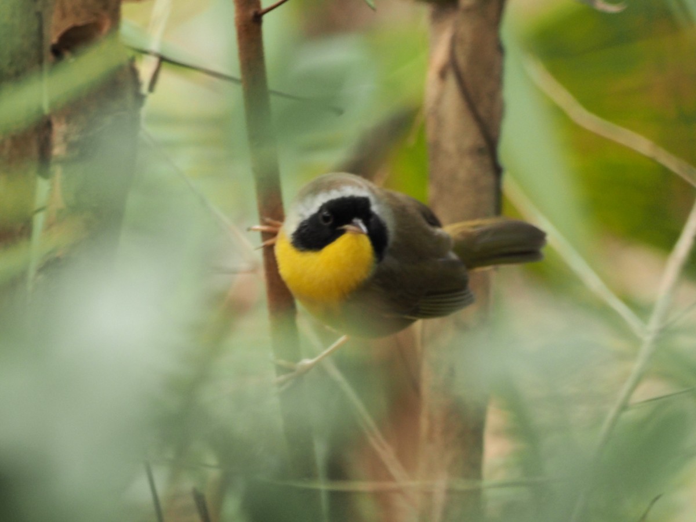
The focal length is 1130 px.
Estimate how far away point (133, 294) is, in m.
0.219
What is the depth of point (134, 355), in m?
0.214
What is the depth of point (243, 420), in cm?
23.9
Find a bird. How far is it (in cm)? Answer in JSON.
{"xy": [385, 254], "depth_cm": 37.5}
